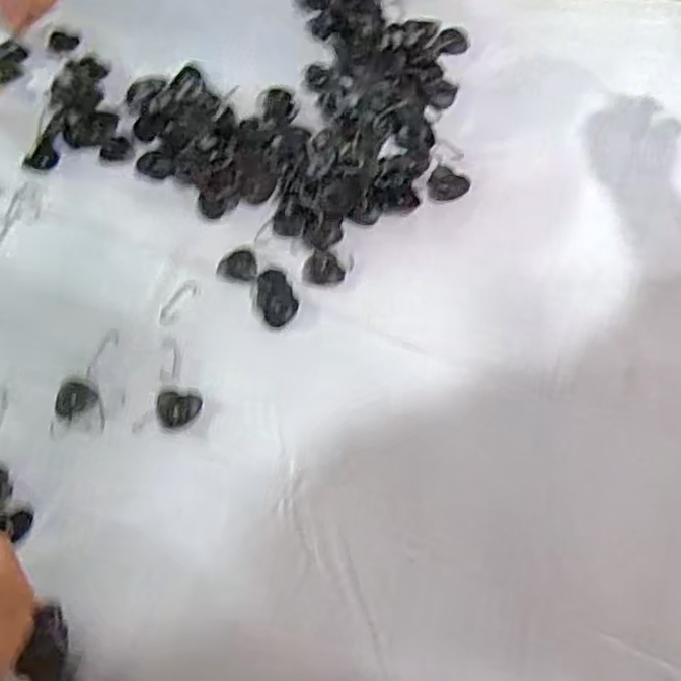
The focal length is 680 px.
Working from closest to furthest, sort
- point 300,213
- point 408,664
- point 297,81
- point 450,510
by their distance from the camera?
point 408,664 < point 450,510 < point 300,213 < point 297,81

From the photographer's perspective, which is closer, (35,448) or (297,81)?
(35,448)

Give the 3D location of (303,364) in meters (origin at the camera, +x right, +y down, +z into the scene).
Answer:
(-0.031, 0.020, 0.571)

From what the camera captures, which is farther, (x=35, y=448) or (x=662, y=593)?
(x=35, y=448)

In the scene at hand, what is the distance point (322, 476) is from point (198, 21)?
527 millimetres

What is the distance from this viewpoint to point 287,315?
1.933 feet

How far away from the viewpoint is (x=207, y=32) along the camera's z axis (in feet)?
2.425

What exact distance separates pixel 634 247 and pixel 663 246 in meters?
0.024

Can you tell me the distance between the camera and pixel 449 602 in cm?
49.6

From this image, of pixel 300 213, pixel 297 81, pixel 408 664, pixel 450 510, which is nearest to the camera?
pixel 408 664

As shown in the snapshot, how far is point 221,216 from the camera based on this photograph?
635mm

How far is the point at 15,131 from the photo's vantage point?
27.30 inches

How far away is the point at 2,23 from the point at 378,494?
664mm

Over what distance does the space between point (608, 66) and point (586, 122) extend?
7.1 cm

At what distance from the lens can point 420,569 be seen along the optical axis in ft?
1.664

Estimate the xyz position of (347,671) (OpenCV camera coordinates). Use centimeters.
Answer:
(0.5, 23.1, 47.6)

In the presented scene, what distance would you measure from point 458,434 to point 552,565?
119 mm

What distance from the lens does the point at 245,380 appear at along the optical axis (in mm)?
565

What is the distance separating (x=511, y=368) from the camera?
22.46 inches

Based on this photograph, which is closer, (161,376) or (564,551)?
(564,551)

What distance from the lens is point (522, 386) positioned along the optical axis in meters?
0.563

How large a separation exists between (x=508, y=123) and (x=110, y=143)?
39.0 cm

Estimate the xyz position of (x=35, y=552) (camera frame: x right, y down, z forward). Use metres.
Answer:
(-0.230, 0.160, 0.515)
